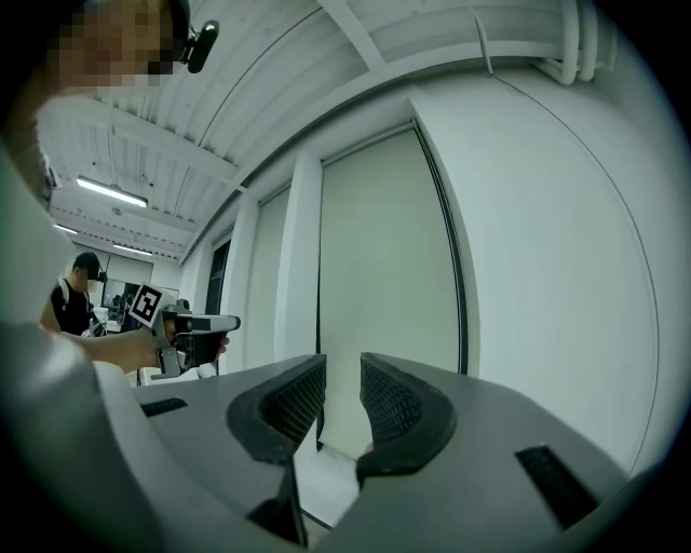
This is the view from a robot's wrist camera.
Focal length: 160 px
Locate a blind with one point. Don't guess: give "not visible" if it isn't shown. (x=388, y=291)
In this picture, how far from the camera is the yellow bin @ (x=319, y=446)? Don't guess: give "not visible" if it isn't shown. not visible
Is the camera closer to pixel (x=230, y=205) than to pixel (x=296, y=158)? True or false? false
